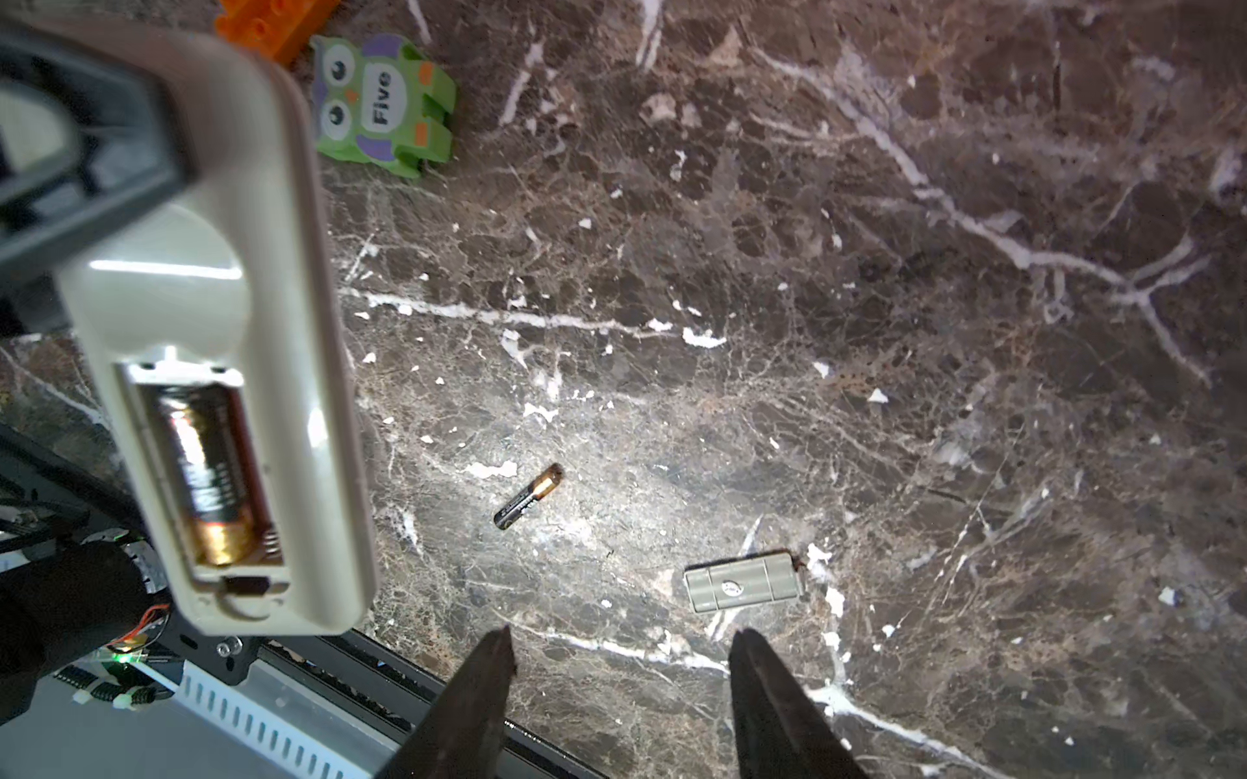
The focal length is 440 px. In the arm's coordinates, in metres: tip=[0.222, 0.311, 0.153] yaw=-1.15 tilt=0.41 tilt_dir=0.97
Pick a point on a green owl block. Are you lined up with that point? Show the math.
Green owl block: at (383, 95)
Where the gripper would land: (672, 473)
Gap right in the image ≈ -0.140 m
Gap up in the image ≈ 0.175 m
Image right, in the arm's axes = (cos(yaw), sin(yaw)) = (cos(-1.15), sin(-1.15)) = (0.408, -0.913)
Image up, in the arm's axes = (-sin(yaw), cos(yaw)) = (0.913, 0.408)
Move = gap right × image right + gap up × image up = -0.140 × (0.408, -0.913) + 0.175 × (0.913, 0.408) = (0.103, 0.199) m
New position = tip + move = (0.222, 0.311) + (0.103, 0.199) = (0.325, 0.510) m
Distance to move = √(0.103² + 0.199²) = 0.224 m
Lined up (within 0.02 m)? 0.224 ≥ 0.02, so no
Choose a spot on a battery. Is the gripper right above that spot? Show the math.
Battery: at (201, 415)
Where the gripper would land: (672, 473)
Gap right in the image ≈ -0.089 m
Gap up in the image ≈ 0.049 m
Image right, in the arm's axes = (cos(yaw), sin(yaw)) = (cos(-1.15), sin(-1.15)) = (0.408, -0.913)
Image up, in the arm's axes = (-sin(yaw), cos(yaw)) = (0.913, 0.408)
Move = gap right × image right + gap up × image up = -0.089 × (0.408, -0.913) + 0.049 × (0.913, 0.408) = (0.008, 0.101) m
New position = tip + move = (0.222, 0.311) + (0.008, 0.101) = (0.230, 0.412) m
Distance to move = √(0.008² + 0.101²) = 0.101 m
Lined up (within 0.02 m)? 0.101 ≥ 0.02, so no
